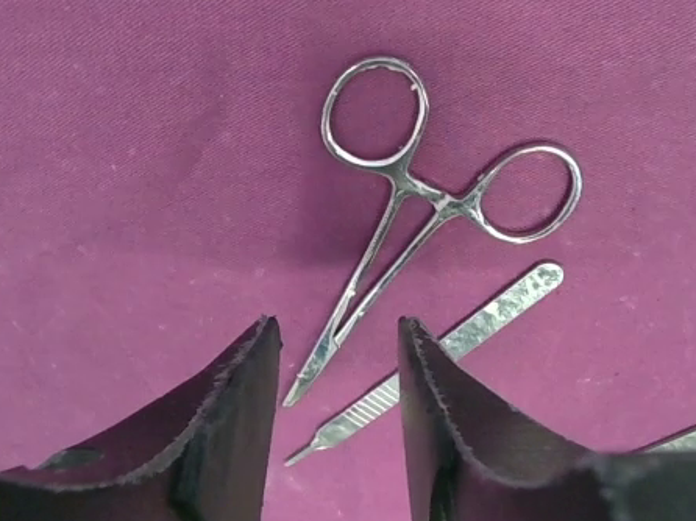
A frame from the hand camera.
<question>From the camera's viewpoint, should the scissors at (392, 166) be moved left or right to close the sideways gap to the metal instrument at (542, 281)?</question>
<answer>right</answer>
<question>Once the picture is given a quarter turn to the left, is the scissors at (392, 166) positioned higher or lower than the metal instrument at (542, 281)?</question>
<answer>lower</answer>
